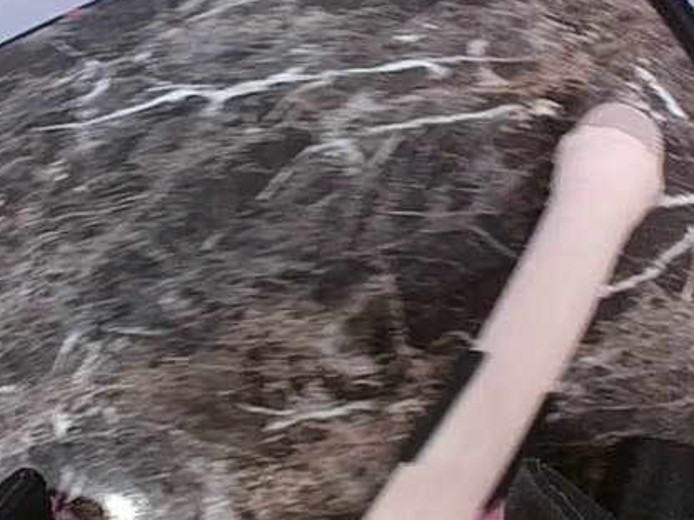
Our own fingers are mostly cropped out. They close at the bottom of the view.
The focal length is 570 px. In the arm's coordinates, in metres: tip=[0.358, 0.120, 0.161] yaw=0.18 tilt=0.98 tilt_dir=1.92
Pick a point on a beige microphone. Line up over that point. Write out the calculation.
Beige microphone: at (608, 159)
Going straight down, the gripper lands at: (370, 508)
Error right in the image: about 0.115 m
Error up in the image: about 0.123 m
Image right, in the arm's axes = (cos(yaw), sin(yaw)) = (cos(0.18), sin(0.18)) = (0.984, 0.179)
Image up, in the arm's axes = (-sin(yaw), cos(yaw)) = (-0.179, 0.984)
Move = error right * image right + error up * image up = 0.115 * (0.984, 0.179) + 0.123 * (-0.179, 0.984) = (0.091, 0.142) m
Target = tip + move = (0.358, 0.120) + (0.091, 0.142) = (0.449, 0.262) m
Distance to move = sqrt(0.091^2 + 0.142^2) = 0.169 m
Lined up before moving (within 0.02 m)? 0.169 >= 0.02, so no
